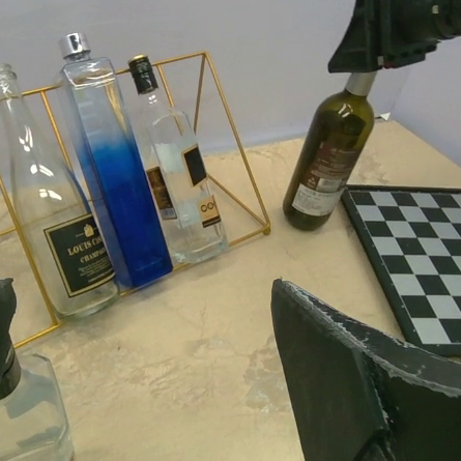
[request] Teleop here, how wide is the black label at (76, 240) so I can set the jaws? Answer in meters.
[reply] 0.056 meters.
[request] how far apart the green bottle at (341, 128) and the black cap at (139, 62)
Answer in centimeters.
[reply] 27.1 centimeters.
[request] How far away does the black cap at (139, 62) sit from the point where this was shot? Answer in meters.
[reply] 0.577 meters.
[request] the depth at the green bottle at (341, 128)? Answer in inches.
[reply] 22.0 inches.
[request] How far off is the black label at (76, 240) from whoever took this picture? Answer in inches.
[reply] 19.3 inches.
